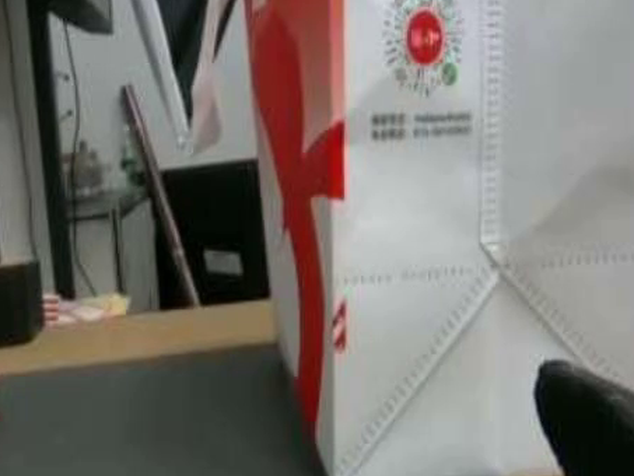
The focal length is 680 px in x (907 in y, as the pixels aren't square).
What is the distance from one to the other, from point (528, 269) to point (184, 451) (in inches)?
9.44

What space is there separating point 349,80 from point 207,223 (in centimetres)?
283.4

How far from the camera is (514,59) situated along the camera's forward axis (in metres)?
0.387

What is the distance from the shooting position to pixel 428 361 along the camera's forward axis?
38.8 cm

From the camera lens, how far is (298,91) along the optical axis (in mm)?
406

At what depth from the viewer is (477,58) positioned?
1.261 feet

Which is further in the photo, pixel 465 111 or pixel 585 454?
pixel 465 111

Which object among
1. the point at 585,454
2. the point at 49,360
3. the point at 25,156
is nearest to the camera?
the point at 585,454

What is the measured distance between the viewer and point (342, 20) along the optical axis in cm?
36.3

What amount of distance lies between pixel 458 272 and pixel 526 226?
4.1 cm

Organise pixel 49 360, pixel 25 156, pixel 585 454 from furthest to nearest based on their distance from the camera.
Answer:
pixel 25 156 > pixel 49 360 > pixel 585 454

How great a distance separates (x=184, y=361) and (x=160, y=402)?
118 mm

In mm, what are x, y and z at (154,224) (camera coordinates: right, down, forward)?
(-783, -51, 3213)

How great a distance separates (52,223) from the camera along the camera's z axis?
152.1cm

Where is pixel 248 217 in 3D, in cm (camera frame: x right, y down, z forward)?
(-31.0, -6.5, 300.0)

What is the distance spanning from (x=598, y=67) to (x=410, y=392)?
0.157 m

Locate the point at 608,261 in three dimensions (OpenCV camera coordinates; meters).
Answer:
(0.153, 0.011, 0.399)

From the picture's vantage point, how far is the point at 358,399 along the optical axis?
38.0 centimetres

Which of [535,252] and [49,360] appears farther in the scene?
[49,360]

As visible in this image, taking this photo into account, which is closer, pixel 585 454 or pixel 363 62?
pixel 585 454

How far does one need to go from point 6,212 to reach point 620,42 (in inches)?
41.77

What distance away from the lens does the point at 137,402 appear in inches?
22.53

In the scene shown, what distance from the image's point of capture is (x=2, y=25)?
1.200 meters
